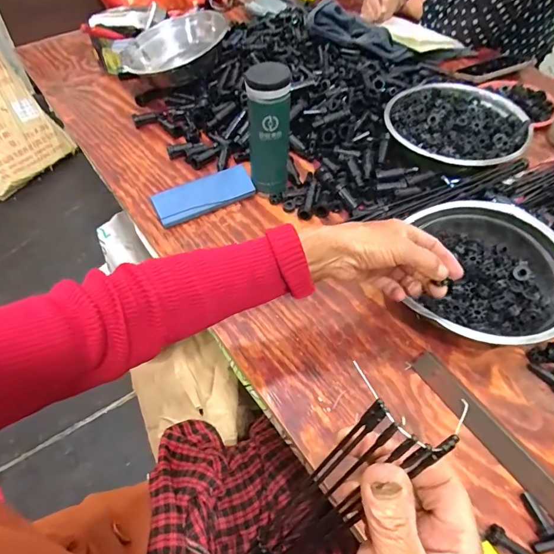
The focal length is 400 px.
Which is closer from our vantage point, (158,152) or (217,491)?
(217,491)

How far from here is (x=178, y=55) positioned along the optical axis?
2.992 ft

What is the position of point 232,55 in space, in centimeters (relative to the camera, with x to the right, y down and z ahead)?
(-9.4, -44.8, 84.2)

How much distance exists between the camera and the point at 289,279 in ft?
1.277

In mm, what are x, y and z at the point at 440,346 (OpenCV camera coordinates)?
(198, 86, 496)

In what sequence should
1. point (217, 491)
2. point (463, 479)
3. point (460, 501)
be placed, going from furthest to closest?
point (217, 491) > point (463, 479) > point (460, 501)

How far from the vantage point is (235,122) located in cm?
75.1

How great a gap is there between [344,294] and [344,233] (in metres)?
0.175

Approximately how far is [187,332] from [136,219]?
1.181 ft

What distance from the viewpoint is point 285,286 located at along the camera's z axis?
394 millimetres

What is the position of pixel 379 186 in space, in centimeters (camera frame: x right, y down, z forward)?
(15.8, -14.1, 65.1)

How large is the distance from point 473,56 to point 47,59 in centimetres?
107.5

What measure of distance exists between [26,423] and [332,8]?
1342mm

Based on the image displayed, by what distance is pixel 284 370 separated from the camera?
478mm

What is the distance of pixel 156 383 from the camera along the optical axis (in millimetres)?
1001

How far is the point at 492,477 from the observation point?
0.407 meters

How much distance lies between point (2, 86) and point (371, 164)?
2.161 m

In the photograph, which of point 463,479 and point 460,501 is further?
point 463,479

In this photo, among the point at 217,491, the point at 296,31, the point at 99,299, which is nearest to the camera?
the point at 99,299

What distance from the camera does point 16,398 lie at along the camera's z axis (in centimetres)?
27.4

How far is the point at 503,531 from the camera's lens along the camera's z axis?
0.365 m

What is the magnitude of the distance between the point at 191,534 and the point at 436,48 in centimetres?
104.5

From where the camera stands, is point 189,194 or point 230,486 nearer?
point 230,486
